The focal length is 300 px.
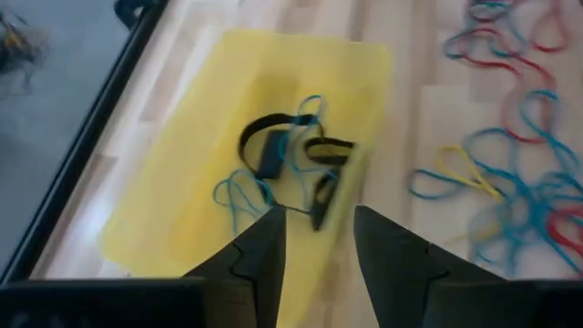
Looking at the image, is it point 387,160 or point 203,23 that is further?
point 203,23

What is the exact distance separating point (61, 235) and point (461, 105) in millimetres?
471

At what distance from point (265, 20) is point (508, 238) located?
37.6 centimetres

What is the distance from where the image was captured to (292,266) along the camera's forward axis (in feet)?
0.868

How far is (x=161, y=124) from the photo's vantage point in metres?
0.382

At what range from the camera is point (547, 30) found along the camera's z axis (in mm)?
287

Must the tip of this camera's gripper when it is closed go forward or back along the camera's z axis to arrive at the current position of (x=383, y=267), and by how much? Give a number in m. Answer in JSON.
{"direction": "back", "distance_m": 0.031}

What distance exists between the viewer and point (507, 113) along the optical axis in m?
0.266

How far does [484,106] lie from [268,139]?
0.208 metres

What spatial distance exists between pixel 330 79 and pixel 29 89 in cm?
261.0

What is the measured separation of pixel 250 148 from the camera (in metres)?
0.327

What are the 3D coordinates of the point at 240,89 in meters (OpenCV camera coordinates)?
(-0.066, -0.094, 0.359)

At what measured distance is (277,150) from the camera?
29.5 centimetres

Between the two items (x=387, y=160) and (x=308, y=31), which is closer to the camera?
(x=387, y=160)

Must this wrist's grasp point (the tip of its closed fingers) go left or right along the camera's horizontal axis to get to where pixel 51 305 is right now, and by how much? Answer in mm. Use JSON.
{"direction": "left", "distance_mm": 39}

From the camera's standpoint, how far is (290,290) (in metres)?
0.257

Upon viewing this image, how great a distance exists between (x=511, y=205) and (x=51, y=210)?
48.8 centimetres

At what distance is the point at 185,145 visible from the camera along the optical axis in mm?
312

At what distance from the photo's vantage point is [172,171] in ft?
1.002

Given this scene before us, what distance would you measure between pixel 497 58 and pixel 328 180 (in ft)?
0.683

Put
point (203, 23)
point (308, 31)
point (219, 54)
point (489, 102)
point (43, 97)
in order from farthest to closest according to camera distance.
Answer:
point (43, 97)
point (203, 23)
point (308, 31)
point (219, 54)
point (489, 102)

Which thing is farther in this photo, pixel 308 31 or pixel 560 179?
pixel 308 31

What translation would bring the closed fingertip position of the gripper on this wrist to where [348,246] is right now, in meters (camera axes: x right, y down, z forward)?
(0.037, 0.051, 0.149)

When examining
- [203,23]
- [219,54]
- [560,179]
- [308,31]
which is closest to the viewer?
[560,179]

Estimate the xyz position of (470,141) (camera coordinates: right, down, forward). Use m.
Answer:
(0.159, -0.023, 0.265)

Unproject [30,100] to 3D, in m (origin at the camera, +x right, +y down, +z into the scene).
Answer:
(-1.803, -0.451, 1.995)

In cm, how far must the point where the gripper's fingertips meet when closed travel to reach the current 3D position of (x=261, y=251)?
4.3
